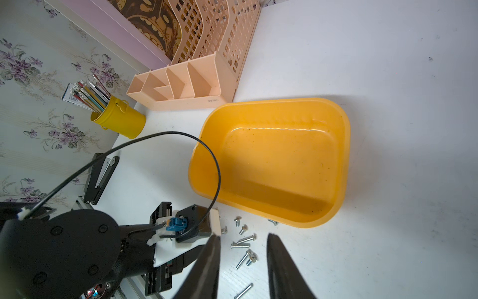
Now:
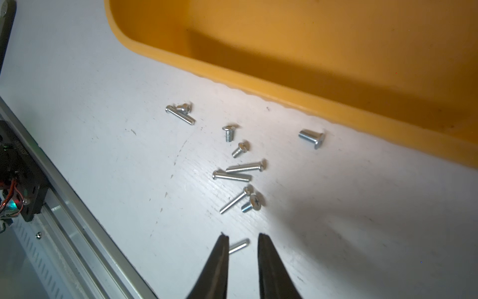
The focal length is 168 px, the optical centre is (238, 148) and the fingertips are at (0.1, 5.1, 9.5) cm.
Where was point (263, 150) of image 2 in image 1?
[253, 229]
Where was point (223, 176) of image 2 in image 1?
[235, 246]
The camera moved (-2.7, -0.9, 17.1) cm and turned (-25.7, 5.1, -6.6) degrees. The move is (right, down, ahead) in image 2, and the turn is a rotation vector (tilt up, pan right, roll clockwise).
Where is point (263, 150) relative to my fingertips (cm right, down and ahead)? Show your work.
Same point in image 1: (253, 229)
Lens distortion: small
Corrected for the turn = (253, 229) rotated by (25.7, -5.1, 6.6) degrees = (233, 148)
Disparity in x = 233 - 263 = -30 px
Pixels from centre = 233 - 238 = -5 px
Depth = (focal length * move right - pixels from centre * move ahead) / disparity = (168 * (-2.7) - (-5) * 17.1) / (-30) = (-453.6 - (-85.5)) / (-30) = -368.1 / (-30) = 12.3 cm
Right of the camera = (x - centre x) * depth / focal length = (263 - 238) * 12.3 / 168 = 1.8 cm
Down from the camera = (y - centre y) * depth / focal length = (150 - 148) * 12.3 / 168 = 0.1 cm
From the fingertips = (right, down, depth) - fingertips = (1.8, 0.1, 12.3) - (0.1, 5.1, 9.5) = (1.7, -5.0, 2.8) cm
If I closed now, would that point be between the fingertips? no
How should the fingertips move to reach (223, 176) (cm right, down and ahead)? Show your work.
Same point in image 1: (235, 246)
Lens distortion: small, but non-square pixels can throw off triangulation
Depth by eye ≈ 14.2 cm
Right of the camera ≈ -1.3 cm
Down from the camera ≈ 2.2 cm
From the fingertips = (right, down, depth) - fingertips = (-1.3, 2.2, 14.2) - (0.1, 5.1, 9.5) = (-1.4, -2.9, 4.7) cm
If I closed now, would that point be between the fingertips? no
